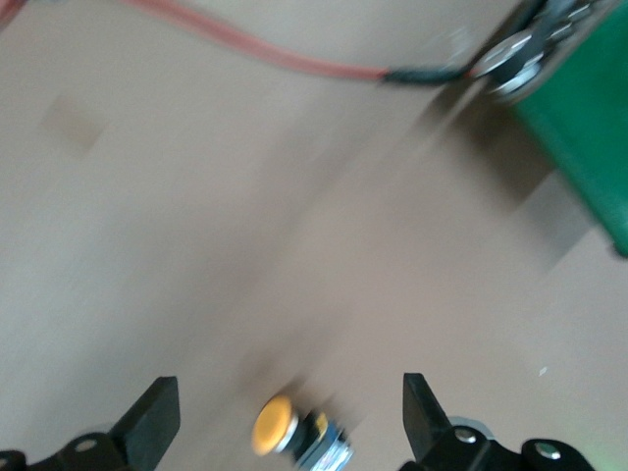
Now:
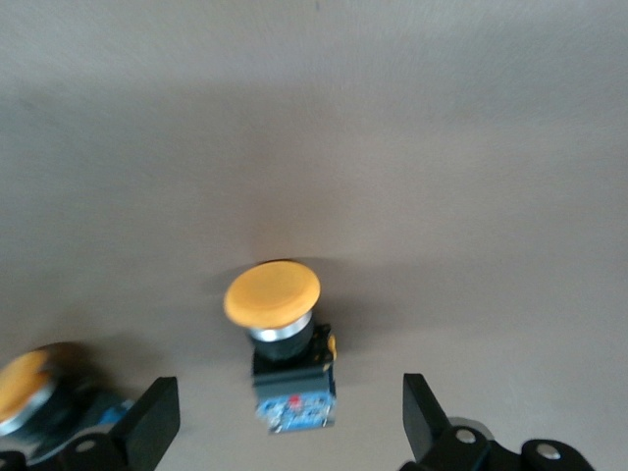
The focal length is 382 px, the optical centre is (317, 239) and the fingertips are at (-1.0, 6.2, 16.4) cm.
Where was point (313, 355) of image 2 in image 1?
[312, 435]
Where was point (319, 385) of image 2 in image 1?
[326, 445]
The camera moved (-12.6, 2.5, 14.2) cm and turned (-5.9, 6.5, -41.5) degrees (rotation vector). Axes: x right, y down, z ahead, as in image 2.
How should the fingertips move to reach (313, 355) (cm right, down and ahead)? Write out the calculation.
Same point in image 1: (312, 435)
Lens distortion: small
With the camera's turn undone = (312, 435) rotated by (5.9, -6.5, 41.5) degrees = (159, 329)
Parallax in x = 159 - 313 = -154 px
Pixels from centre = 159 - 317 = -158 px
Depth = (focal length · move right - pixels from centre · move ahead) / parallax = (382 · (-12.6) - (-158) · 14.2) / (-154) = (-4813.2 - (-2243.6)) / (-154) = -2569.6 / (-154) = 16.7 cm
Right of the camera = (x - centre x) · depth / focal length = (313 - 317) · 16.7 / 382 = -0.2 cm
Down from the camera = (y - centre y) · depth / focal length = (355 - 239) · 16.7 / 382 = 5.1 cm
Offset = (right, down, depth) - fingertips = (-0.2, 5.1, 16.7) - (-1.0, 6.2, 16.4) = (0.8, -1.1, 0.3) cm
Between the fingers? maybe
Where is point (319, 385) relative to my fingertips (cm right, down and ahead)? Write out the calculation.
Same point in image 1: (326, 445)
Lens distortion: small
With the camera's turn undone = (326, 445) rotated by (5.9, -6.5, 41.5) degrees = (164, 345)
Parallax in x = 164 - 319 = -155 px
Pixels from centre = 164 - 317 = -153 px
Depth = (focal length · move right - pixels from centre · move ahead) / parallax = (382 · (-12.6) - (-153) · 14.2) / (-155) = (-4813.2 - (-2172.6)) / (-155) = -2640.6 / (-155) = 17.0 cm
Right of the camera = (x - centre x) · depth / focal length = (319 - 317) · 17.0 / 382 = 0.1 cm
Down from the camera = (y - centre y) · depth / focal length = (385 - 239) · 17.0 / 382 = 6.5 cm
Offset = (right, down, depth) - fingertips = (0.1, 6.5, 17.0) - (-1.0, 6.2, 16.4) = (1.1, 0.3, 0.6) cm
Between the fingers? maybe
